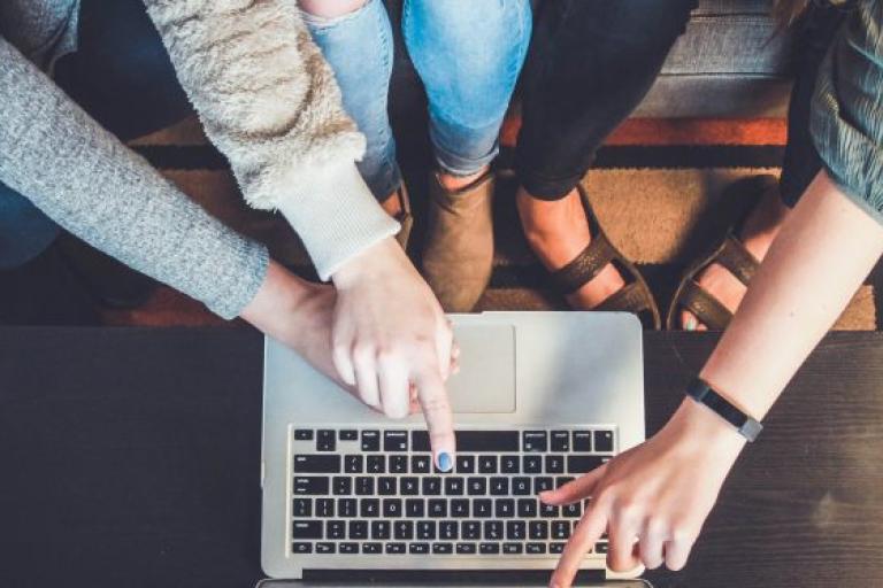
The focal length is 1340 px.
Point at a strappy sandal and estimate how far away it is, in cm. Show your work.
Pixel: (727, 260)
Opposite edges: (678, 330), (772, 176)
Apparent size = √((772 − 678)² + (330 − 176)²) = 180 px
True size ≈ 21.1 cm
Distance = focal length × true size / apparent size = 1340 × 21.1 / 180 = 157.1 cm
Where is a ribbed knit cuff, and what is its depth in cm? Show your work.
Pixel: (335, 216)
Opposite edges: (301, 176), (363, 249)
Apparent size = √((363 − 301)² + (249 − 176)²) = 96 px
True size ≈ 8.0 cm
Distance = focal length × true size / apparent size = 1340 × 8.0 / 96 = 111.7 cm
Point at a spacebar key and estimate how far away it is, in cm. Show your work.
Pixel: (473, 441)
Opposite edges: (412, 441), (517, 441)
Apparent size = 517 − 412 = 105 px
True size ≈ 9.2 cm
Distance = focal length × true size / apparent size = 1340 × 9.2 / 105 = 117.4 cm
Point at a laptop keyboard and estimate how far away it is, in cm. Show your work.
Pixel: (436, 501)
Opposite edges: (293, 498), (613, 453)
Apparent size = √((613 − 293)² + (498 − 453)²) = 323 px
True size ≈ 28.0 cm
Distance = focal length × true size / apparent size = 1340 × 28.0 / 323 = 116.2 cm
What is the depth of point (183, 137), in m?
1.715
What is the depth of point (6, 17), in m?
1.200
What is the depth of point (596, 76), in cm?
131.6
